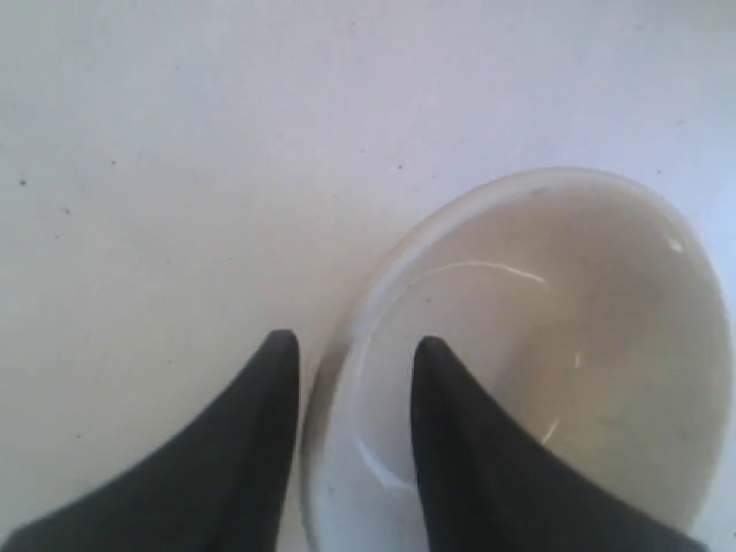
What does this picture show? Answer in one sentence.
A close view from above of a pale, shiny bowl on a light speckled surface, with two dark gripper fingers reaching in from the bottom edge.
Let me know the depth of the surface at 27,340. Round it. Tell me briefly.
Roughly 14 cm.
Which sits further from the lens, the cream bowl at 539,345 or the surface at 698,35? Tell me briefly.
The surface at 698,35 is the more distant one.
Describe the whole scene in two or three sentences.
Two dark, blurry gripper fingers come in from the bottom of the view, with the left side of a cream-coloured bowl's rim between their tips. The bowl looks empty, has shiny reflections inside, and is cut off by the bottom edge of the picture. It sits on a whitish surface dotted with small dark specks.
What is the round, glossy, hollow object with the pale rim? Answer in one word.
Bowl
